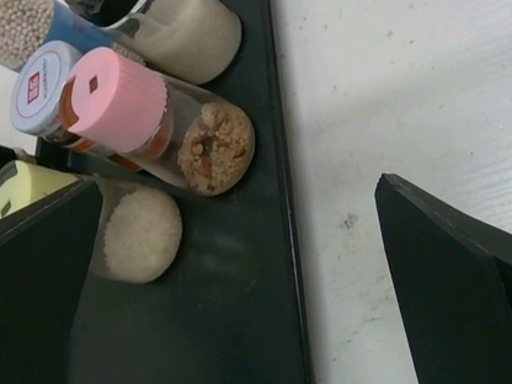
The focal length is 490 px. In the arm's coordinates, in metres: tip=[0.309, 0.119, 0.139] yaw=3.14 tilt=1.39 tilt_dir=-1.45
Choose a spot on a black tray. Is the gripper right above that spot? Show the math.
Black tray: pixel (206, 341)
Going straight down, the gripper lands at: (388, 255)
Error right in the picture ≈ -0.114 m
Error up in the picture ≈ -0.033 m
Picture right, in the arm's axes = (cos(yaw), sin(yaw)) = (cos(3.14), sin(3.14)) = (-1.000, 0.002)
Picture up, in the arm's axes = (-sin(yaw), cos(yaw)) = (-0.002, -1.000)
Move = error right × picture right + error up × picture up = -0.114 × (-1.000, 0.002) + (-0.033) × (-0.002, -1.000) = (0.114, 0.033) m
Goal = tip + move = (0.309, 0.119) + (0.114, 0.033) = (0.423, 0.152) m
Length of the move = √(0.114² + 0.033²) = 0.119 m
Lined up (within 0.02 m)? 0.119 ≥ 0.02, so no
